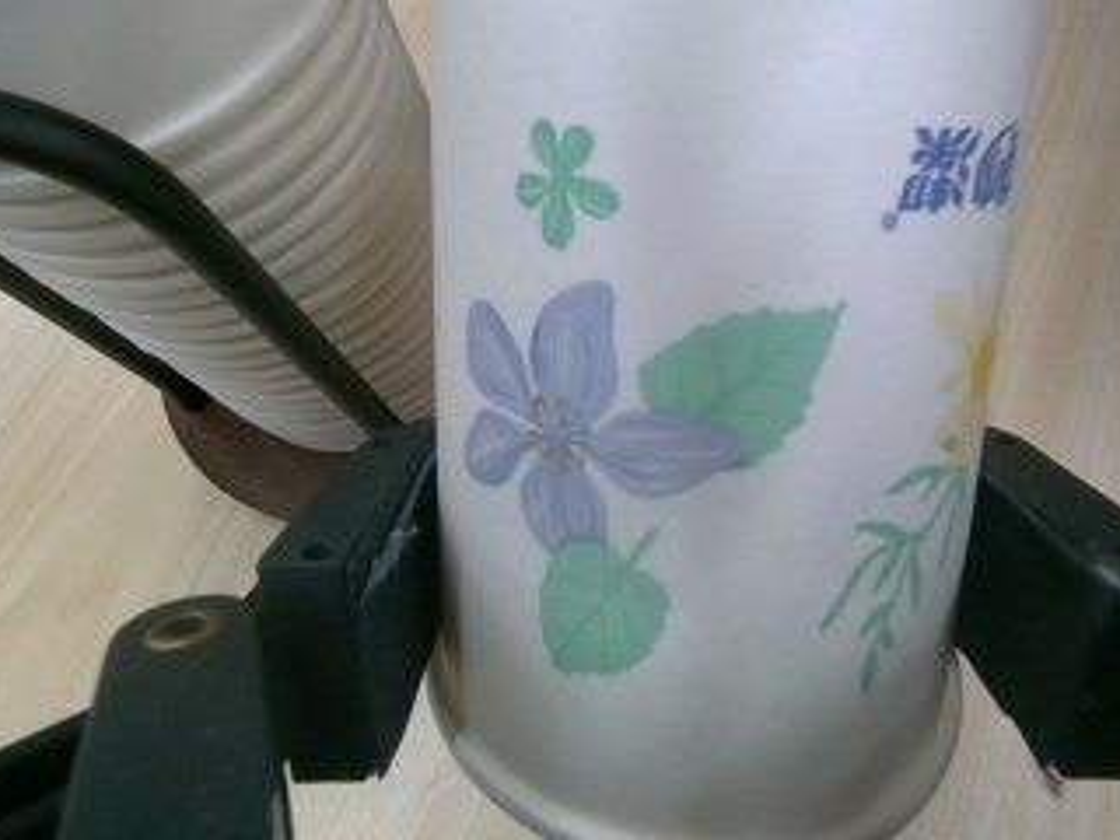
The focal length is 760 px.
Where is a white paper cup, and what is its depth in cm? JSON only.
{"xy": [722, 166], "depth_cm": 4.8}
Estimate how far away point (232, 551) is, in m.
0.184
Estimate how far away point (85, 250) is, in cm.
10.2
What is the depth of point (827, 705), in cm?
6.1
